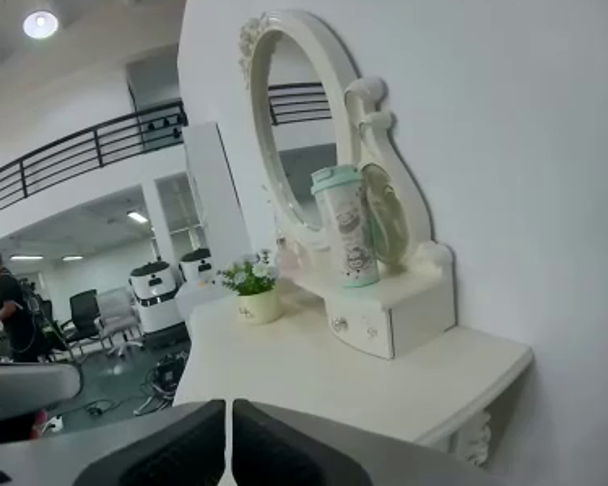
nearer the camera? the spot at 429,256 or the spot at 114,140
the spot at 429,256
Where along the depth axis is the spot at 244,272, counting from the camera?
~56.8 centimeters
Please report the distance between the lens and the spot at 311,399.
~26.7 centimeters
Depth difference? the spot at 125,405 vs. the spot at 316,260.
~54.1 centimeters
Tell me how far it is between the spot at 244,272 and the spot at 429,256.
~38.6 centimeters
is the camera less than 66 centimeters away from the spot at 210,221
no
